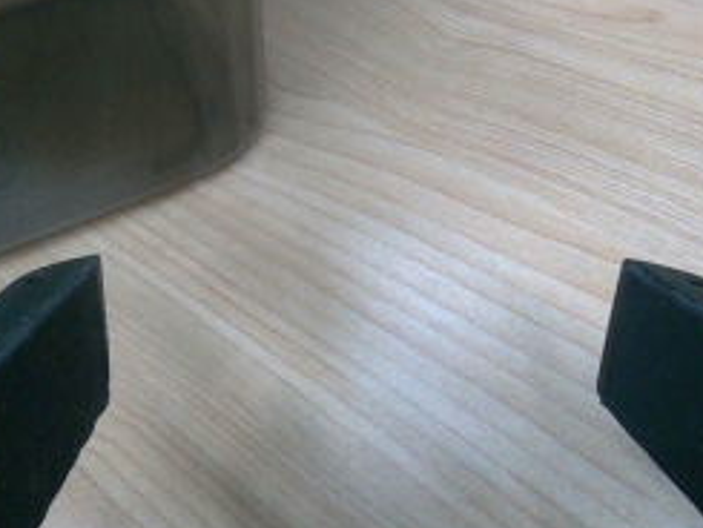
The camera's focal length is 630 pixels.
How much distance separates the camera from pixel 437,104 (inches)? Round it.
7 in.
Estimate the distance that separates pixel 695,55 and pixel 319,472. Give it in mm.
169 mm.
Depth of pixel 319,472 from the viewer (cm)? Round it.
12 cm.
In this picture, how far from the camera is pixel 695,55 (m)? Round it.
0.20 m.
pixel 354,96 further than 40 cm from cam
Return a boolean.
False
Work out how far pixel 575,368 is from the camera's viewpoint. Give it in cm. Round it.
14 cm.
